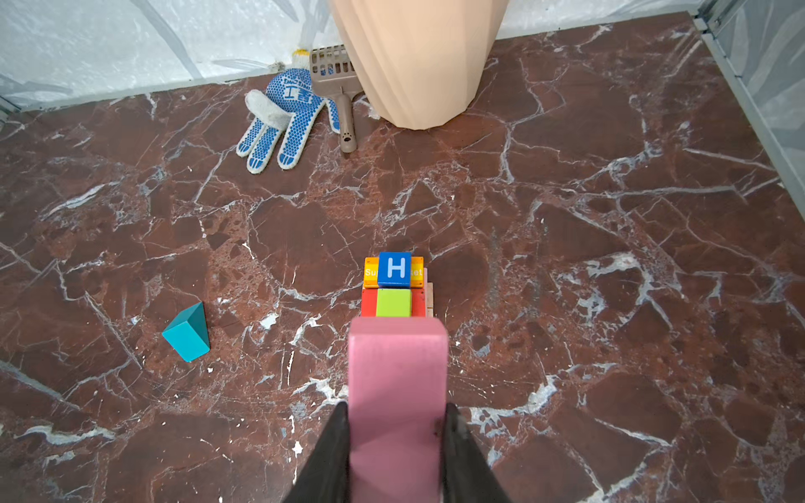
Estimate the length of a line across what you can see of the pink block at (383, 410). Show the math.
True size ≈ 2.7 cm
Opposite edges: (349, 410), (445, 410)
Size in pixels = 445 - 349 = 96 px
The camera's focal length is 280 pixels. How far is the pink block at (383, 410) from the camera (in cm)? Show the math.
Distance from the camera = focal length · true size / size in pixels = 280 · 2.7 / 96 = 7.9 cm
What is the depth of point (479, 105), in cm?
38.0
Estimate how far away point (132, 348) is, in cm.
33.3
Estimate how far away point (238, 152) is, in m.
0.404
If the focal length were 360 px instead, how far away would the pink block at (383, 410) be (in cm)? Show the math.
Distance from the camera = focal length · true size / size in pixels = 360 · 2.7 / 96 = 10.1 cm
